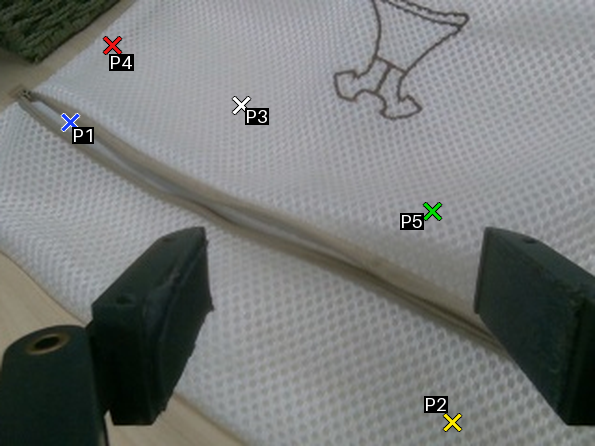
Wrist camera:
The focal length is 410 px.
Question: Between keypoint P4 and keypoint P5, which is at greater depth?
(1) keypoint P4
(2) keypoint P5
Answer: (1) keypoint P4

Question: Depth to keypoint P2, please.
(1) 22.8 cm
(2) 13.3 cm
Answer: (2) 13.3 cm

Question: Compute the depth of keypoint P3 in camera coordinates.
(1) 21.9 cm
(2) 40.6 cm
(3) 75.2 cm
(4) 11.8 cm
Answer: (1) 21.9 cm

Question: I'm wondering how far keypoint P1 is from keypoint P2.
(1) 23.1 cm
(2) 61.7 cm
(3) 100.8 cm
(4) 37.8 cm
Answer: (1) 23.1 cm

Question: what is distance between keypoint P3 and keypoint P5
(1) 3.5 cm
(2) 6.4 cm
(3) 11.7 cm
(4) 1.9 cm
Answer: (3) 11.7 cm

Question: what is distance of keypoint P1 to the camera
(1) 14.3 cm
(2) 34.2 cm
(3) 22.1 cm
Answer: (3) 22.1 cm

